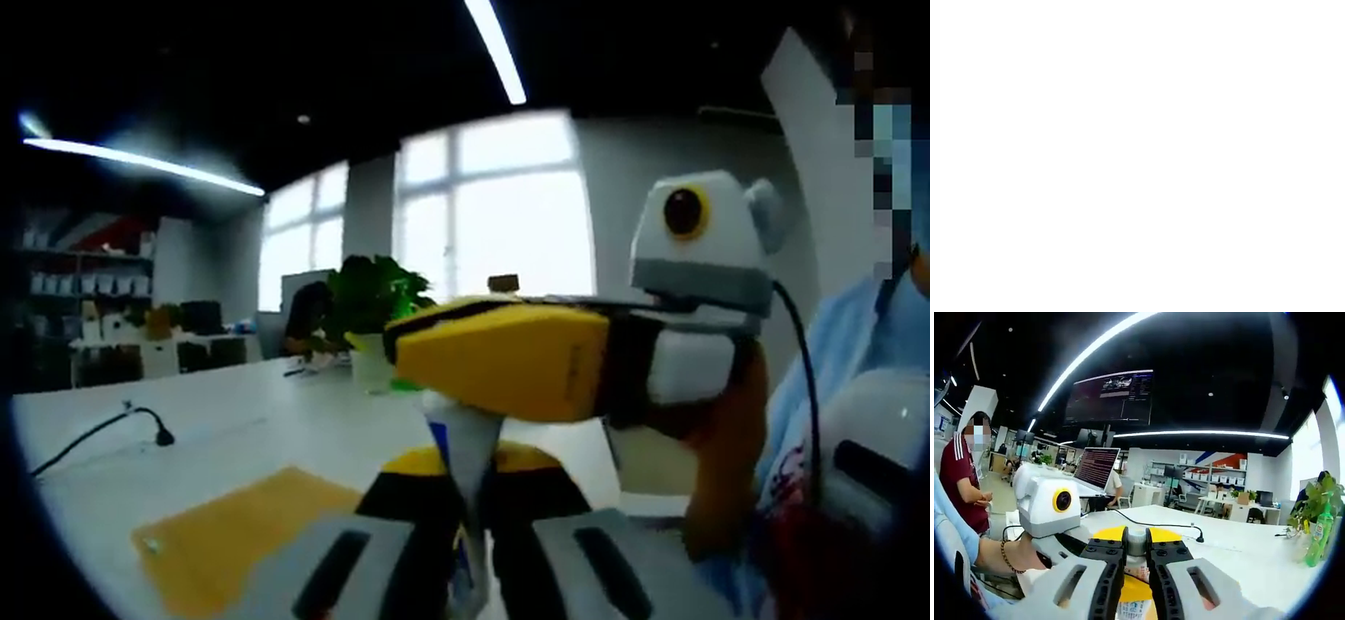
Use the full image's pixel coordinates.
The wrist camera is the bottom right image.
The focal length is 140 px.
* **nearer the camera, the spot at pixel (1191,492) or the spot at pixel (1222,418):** The spot at pixel (1222,418).
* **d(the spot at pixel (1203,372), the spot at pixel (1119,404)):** 2.15 m.
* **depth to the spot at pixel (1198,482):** 4.82 m.
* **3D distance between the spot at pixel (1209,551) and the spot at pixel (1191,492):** 4.87 m.
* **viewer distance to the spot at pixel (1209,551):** 0.37 m.
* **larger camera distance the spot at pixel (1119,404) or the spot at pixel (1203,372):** The spot at pixel (1203,372).
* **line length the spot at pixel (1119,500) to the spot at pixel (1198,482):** 3.67 m.
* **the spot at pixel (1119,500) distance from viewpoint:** 2.25 m.
